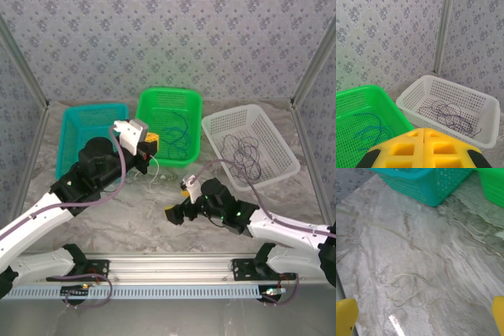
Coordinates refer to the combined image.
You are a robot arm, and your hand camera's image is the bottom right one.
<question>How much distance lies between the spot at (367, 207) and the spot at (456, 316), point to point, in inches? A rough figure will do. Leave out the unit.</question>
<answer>16</answer>
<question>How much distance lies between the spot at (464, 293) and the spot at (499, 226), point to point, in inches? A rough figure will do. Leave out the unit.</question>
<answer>5</answer>
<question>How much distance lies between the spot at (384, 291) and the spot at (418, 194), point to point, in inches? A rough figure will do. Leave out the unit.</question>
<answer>8</answer>
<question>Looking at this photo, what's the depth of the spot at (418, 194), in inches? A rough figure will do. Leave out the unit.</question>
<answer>12</answer>
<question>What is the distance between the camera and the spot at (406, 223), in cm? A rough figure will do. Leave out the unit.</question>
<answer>33</answer>
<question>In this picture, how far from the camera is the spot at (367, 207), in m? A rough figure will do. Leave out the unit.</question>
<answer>0.43</answer>
